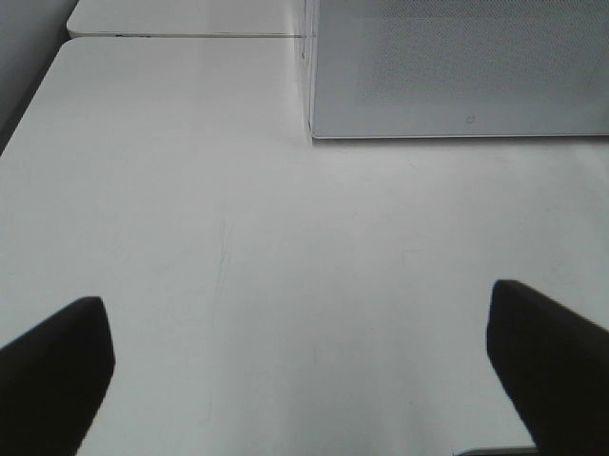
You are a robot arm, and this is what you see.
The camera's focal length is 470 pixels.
Estimate the distance between the fingertips and the microwave at (396, 68). No need to be exact. Tell me briefly. Close to 39 cm.
